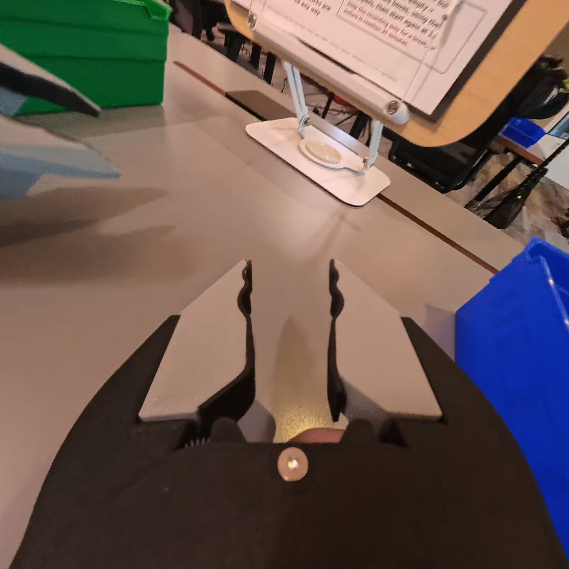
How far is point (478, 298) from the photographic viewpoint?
257mm

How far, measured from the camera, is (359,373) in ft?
0.235

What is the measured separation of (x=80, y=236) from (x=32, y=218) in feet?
0.119

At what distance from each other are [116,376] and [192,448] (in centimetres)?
3.4

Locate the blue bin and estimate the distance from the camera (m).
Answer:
[523, 362], 0.164 m

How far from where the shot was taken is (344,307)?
97 mm

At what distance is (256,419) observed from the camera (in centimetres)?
16.4

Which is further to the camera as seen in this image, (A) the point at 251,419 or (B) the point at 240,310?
(A) the point at 251,419

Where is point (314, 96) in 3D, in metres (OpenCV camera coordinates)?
(0.398, -2.418, 3.342)

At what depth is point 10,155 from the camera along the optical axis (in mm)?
140

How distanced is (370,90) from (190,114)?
26.6 cm

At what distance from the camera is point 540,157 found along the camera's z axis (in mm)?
1576

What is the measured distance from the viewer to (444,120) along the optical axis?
25.1cm

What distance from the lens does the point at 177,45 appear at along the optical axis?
1.825 ft

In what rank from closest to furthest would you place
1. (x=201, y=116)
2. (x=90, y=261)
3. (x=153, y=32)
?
1. (x=90, y=261)
2. (x=153, y=32)
3. (x=201, y=116)

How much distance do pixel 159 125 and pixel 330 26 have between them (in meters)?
0.230

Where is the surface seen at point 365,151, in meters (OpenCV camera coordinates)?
(0.165, -0.269, 0.521)

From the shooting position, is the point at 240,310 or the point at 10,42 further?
the point at 10,42

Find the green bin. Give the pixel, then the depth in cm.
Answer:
(83, 38), 26.7 cm
